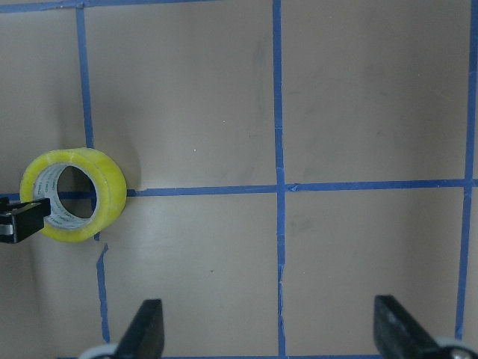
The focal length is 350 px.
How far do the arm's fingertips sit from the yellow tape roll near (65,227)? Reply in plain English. Distance from the fingertips to the yellow tape roll: 0.347 meters.
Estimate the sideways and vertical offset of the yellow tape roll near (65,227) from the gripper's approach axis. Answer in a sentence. It's 0.227 meters left and 0.030 meters down in the gripper's frame.
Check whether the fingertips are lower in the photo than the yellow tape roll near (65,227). Yes.
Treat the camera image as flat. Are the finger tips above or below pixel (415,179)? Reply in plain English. In the camera image, the finger tips are below pixel (415,179).
